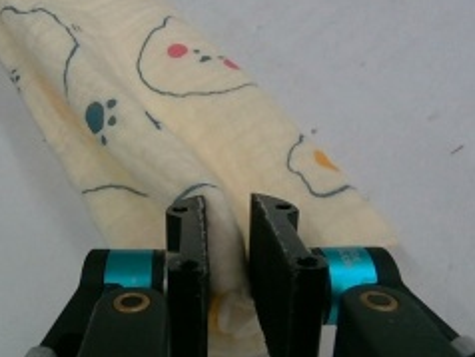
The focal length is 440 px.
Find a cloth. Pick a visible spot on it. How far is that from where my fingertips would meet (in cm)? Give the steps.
Where the fingertips would meet: at (217, 242), depth ≈ 11.2 cm
Cloth: at (164, 128), depth ≈ 14.5 cm
Forward = object depth - fingertip depth = 14.5 - 11.2 = 3.3 cm
Right of the fingertips ≈ -1.5 cm
Down from the fingertips ≈ -3.6 cm
Straight-line distance = √(forward² + right² + down²) = √(3.3² + (-1.5)² + (-3.6)²) = 5.1 cm
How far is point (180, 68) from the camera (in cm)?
16.8
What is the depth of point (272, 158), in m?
0.132
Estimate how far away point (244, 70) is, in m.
0.177
